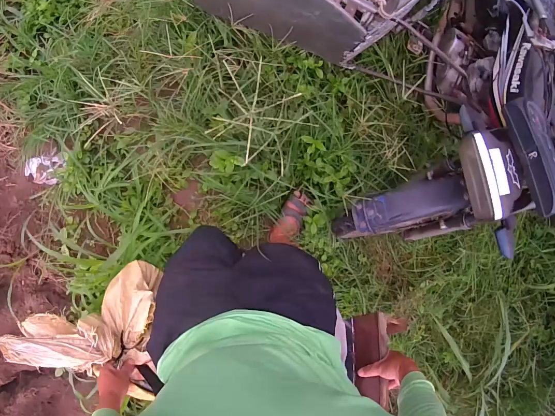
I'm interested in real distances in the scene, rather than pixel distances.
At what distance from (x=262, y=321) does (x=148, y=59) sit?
3.548 ft

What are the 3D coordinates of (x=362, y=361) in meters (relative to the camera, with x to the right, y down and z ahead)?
(0.220, 0.352, 0.686)

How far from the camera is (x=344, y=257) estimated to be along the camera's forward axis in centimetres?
125.9

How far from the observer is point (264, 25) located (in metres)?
0.860

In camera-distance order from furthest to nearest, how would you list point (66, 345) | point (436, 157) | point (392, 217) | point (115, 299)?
1. point (436, 157)
2. point (392, 217)
3. point (115, 299)
4. point (66, 345)

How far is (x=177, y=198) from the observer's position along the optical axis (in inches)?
49.80

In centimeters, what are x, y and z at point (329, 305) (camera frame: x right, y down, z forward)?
(12.1, 20.9, 67.5)

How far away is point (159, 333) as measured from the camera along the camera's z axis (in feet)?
1.868

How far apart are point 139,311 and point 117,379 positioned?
17.5 centimetres

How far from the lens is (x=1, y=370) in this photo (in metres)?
0.913

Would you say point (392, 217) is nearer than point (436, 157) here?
Yes

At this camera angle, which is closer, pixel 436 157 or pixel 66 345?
pixel 66 345

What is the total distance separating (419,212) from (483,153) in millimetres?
329

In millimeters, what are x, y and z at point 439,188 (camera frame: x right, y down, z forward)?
(474, -67, 836)

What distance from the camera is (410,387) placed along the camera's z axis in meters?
0.499

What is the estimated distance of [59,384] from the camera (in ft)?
3.607

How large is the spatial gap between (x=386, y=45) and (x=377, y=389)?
1052mm

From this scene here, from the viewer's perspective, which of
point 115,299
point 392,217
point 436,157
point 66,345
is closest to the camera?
point 66,345

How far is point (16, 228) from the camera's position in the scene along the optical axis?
1.112 meters

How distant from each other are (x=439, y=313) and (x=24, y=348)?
156.4 centimetres

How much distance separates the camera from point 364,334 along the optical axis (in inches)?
28.43

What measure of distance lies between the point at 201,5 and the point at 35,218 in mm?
1166

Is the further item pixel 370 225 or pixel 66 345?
pixel 370 225
